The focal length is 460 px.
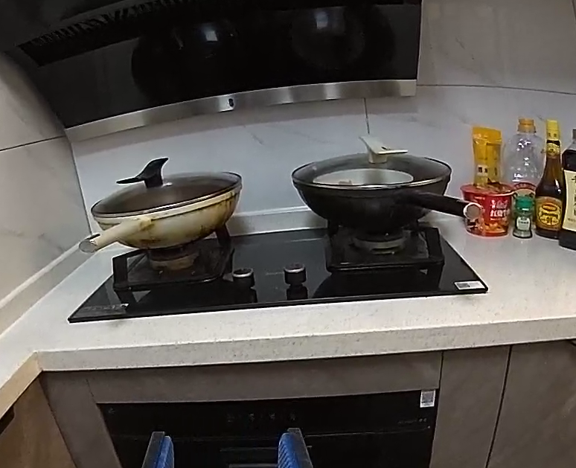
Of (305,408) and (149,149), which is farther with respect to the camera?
(149,149)

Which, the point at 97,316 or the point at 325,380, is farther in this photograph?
the point at 97,316

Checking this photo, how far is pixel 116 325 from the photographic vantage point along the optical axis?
0.744m

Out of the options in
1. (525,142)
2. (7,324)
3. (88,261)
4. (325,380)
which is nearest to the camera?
(325,380)

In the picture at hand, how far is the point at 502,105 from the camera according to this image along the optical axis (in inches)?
43.72

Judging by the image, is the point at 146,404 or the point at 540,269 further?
the point at 540,269

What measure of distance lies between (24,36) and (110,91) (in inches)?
10.83

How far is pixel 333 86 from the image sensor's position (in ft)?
3.479

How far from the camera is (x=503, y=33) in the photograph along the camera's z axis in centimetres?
106.3

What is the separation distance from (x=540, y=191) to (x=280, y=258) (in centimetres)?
64.3

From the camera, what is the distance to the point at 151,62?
3.238ft

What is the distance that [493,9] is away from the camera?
3.429 feet

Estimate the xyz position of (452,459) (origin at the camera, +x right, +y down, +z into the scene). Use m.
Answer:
(0.312, 0.387, 0.726)

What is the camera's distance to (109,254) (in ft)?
3.917

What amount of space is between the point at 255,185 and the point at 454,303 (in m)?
0.644

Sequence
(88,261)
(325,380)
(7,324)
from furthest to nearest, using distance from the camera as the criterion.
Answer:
(88,261), (7,324), (325,380)

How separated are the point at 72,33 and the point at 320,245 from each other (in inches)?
28.21

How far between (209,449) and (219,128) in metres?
0.777

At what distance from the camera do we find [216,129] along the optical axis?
1.161 m

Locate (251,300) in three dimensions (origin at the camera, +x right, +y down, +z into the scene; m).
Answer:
(-0.061, 0.114, 0.780)

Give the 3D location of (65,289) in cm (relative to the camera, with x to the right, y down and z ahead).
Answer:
(-50.5, 11.2, 96.5)

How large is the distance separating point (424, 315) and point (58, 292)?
2.537ft

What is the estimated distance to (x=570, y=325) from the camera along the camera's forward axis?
63.1 cm
